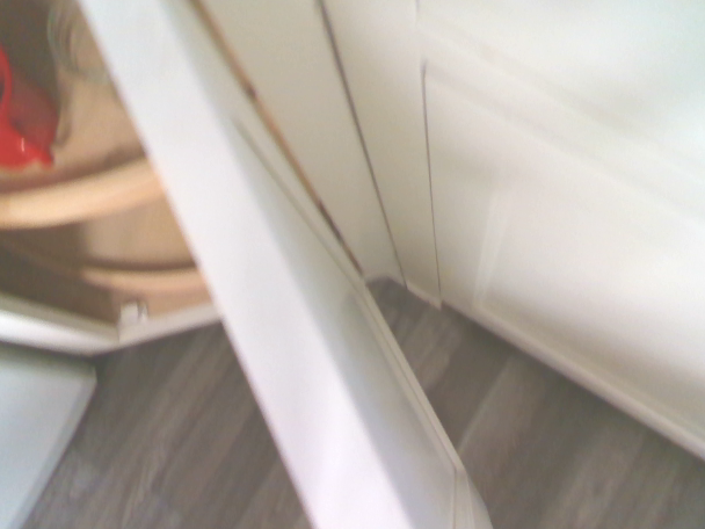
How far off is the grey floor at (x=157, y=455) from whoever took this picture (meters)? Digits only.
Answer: 0.975
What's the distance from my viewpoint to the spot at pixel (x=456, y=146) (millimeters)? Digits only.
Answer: 402
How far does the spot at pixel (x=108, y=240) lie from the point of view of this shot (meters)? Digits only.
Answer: 0.900
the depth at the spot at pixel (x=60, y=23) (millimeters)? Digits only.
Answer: 580
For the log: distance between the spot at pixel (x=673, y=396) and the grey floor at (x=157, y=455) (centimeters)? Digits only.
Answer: 66.4
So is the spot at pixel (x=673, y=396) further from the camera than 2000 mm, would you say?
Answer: No
